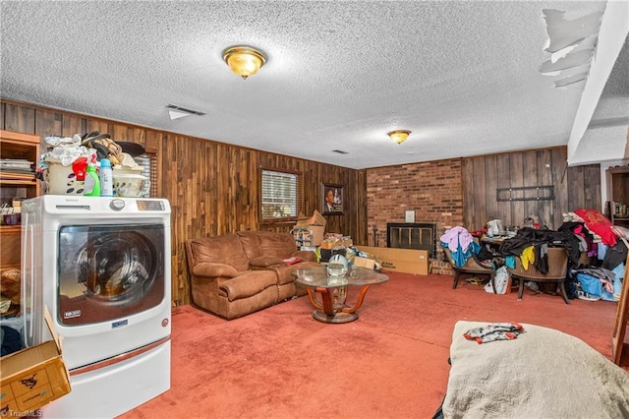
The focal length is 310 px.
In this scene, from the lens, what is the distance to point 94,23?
67.6 inches

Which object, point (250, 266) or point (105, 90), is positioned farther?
point (250, 266)

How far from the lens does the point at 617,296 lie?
390 centimetres

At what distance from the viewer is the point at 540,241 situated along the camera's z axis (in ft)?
13.0

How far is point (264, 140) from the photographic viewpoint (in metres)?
4.48

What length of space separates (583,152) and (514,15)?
366 centimetres

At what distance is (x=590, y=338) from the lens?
284cm

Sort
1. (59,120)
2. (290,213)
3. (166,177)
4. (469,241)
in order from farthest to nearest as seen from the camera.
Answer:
1. (290,213)
2. (469,241)
3. (166,177)
4. (59,120)

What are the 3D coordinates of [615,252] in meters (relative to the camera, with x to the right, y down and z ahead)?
(3.88, 0.55, 3.97)

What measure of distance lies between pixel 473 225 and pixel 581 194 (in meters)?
1.65

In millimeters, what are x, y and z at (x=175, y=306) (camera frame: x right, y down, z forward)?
(-1770, 1232, 3926)

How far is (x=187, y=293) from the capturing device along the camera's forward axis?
4.07 m

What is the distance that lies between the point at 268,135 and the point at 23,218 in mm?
2754

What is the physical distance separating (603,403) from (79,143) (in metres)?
2.89

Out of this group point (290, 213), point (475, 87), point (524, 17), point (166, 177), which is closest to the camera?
point (524, 17)

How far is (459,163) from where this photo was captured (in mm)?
5969

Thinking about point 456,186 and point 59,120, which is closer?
point 59,120

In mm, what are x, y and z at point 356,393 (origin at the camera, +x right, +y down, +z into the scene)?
(274, 1211, 2027)

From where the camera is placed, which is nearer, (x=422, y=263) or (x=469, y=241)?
(x=469, y=241)

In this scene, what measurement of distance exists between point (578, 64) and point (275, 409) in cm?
306

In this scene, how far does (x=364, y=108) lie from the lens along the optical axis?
125 inches

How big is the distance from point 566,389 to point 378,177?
6199mm

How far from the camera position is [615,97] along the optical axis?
2029mm
